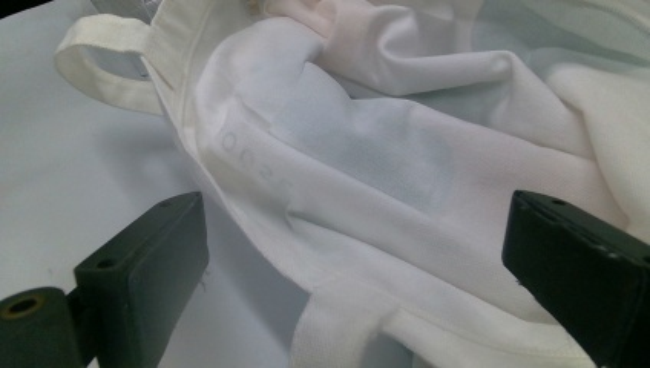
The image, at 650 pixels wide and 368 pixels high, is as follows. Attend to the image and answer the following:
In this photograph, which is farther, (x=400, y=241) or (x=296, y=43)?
(x=296, y=43)

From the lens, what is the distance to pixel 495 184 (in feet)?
0.509

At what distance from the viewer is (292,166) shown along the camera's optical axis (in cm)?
14.7

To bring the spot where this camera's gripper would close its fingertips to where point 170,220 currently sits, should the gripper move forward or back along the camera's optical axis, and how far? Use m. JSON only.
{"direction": "back", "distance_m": 0.036}

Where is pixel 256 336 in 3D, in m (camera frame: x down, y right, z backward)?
(0.073, -0.032, -0.157)

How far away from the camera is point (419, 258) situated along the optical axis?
5.29 inches

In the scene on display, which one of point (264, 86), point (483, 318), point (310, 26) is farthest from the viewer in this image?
point (310, 26)

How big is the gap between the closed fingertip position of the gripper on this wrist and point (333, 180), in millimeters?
34

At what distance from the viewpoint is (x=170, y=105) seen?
184mm

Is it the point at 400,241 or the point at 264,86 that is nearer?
the point at 400,241

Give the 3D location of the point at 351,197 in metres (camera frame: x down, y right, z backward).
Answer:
(0.006, 0.012, -0.144)

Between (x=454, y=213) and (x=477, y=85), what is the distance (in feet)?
0.286

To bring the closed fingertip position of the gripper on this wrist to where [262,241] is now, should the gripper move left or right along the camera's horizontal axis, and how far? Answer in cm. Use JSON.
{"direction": "left", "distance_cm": 2.9}

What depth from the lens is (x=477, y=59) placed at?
18.6cm

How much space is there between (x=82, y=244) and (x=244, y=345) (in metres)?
0.126

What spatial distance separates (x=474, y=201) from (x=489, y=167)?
18 mm

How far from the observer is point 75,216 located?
0.708ft

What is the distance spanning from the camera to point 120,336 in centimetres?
5.9

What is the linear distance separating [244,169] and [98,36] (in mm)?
119

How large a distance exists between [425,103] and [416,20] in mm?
53

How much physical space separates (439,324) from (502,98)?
13.1cm

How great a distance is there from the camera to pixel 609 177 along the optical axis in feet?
0.446

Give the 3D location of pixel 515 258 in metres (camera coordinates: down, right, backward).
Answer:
(0.020, 0.051, -0.088)

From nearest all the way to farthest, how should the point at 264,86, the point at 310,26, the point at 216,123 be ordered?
the point at 216,123 → the point at 264,86 → the point at 310,26

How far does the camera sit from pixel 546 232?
0.253 feet

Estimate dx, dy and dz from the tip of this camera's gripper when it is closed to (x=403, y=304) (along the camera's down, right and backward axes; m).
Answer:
(0.037, 0.020, -0.007)

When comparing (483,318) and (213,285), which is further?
(213,285)
